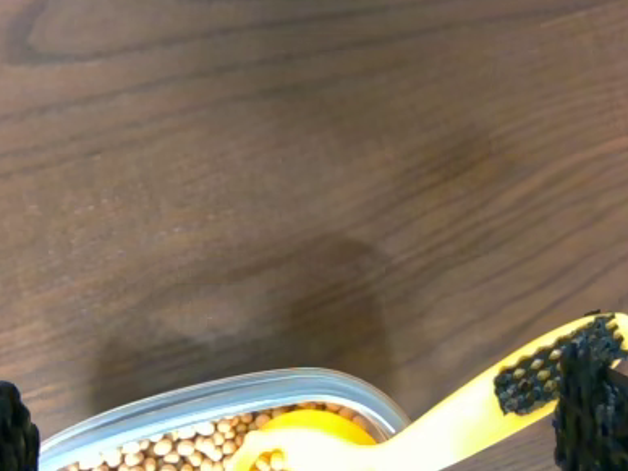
(1) Tell me the distance from the camera to the yellow long-handled scoop seen at (444, 423). In centimetres, please. Round it. Use a full sentence.
Solution: The photo places the yellow long-handled scoop seen at (444, 423) at a depth of 17 centimeters.
(2) Give the depth of the surface at (65, 348) relative to the camera. In centimetres, please. Round it. Use a full sentence.
Solution: The distance from the camera to the surface at (65, 348) comes out to 25 centimeters.
(3) What's the distance from my viewpoint to the surface at (413, 389), in centimetres? Round it. Use a full sentence.
Solution: The distance between the lens and the surface at (413, 389) is 26 centimeters.
(4) How far away from the viewer does the surface at (470, 280) sit, in centimetres? Round it. Use a full sentence.
Solution: From where the picture was taken, the surface at (470, 280) is about 26 centimeters away.
(5) Could you estimate how far the surface at (140, 135) is from the camera, in centimetres? Round it. Use a full sentence.
Solution: The surface at (140, 135) sits 26 centimeters from the camera.
